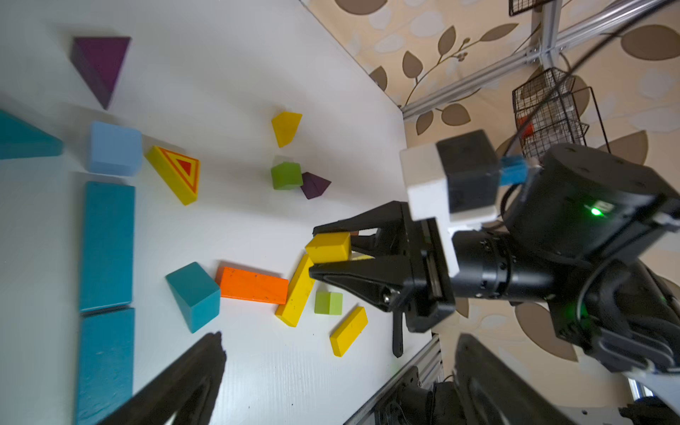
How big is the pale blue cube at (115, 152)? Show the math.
Real span ≈ 3.7 cm
Edges: (113, 174), (118, 126)
Span in the image = √((118 - 113)² + (174 - 126)²) = 48 px
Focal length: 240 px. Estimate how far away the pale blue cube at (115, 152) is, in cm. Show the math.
Depth = focal length × real span / span in the image = 240 × 3.7 / 48 = 18.5 cm
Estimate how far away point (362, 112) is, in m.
0.590
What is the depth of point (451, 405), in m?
0.405
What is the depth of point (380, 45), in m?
0.622
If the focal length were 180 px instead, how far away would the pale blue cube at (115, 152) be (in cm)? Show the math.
Depth = focal length × real span / span in the image = 180 × 3.7 / 48 = 13.9 cm
